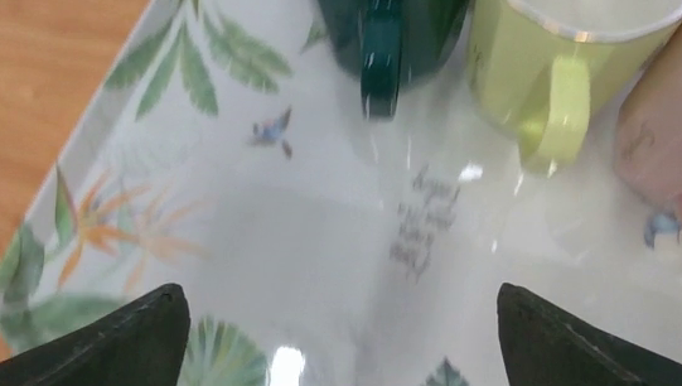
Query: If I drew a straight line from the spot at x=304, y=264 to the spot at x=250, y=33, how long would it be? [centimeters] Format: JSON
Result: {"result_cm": 15.5}
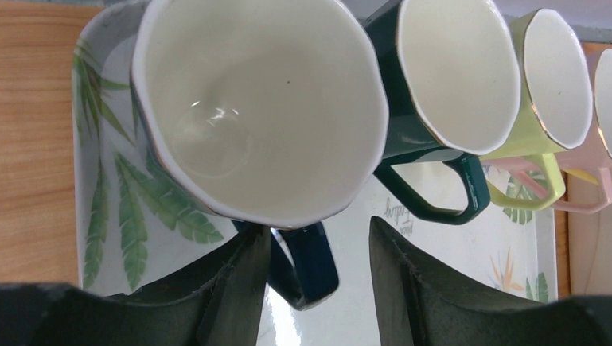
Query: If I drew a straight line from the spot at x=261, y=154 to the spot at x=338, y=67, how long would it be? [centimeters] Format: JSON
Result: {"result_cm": 5.5}
